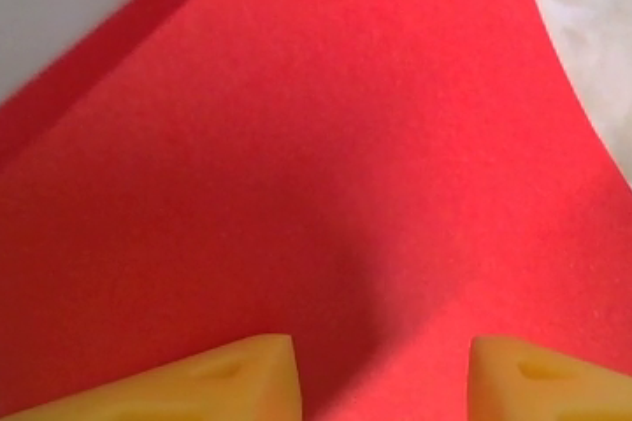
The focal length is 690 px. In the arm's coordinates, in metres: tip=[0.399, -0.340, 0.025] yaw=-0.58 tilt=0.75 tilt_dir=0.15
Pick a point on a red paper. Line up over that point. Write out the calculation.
Red paper: at (343, 153)
Spot straight below the gripper: (353, 353)
Error right in the image ≈ -0.002 m
Error up in the image ≈ 0.029 m
Image right, in the arm's axes = (cos(yaw), sin(yaw)) = (cos(-0.58), sin(-0.58)) = (0.836, -0.548)
Image up, in the arm's axes = (-sin(yaw), cos(yaw)) = (0.548, 0.836)
Move = error right × image right + error up × image up = -0.002 × (0.836, -0.548) + 0.029 × (0.548, 0.836) = (0.014, 0.025) m
New position = tip + move = (0.399, -0.340) + (0.014, 0.025) = (0.413, -0.315) m
Distance to move = √(0.014² + 0.025²) = 0.029 m
Already lined up (within 0.02 m)? 0.029 ≥ 0.02, so no
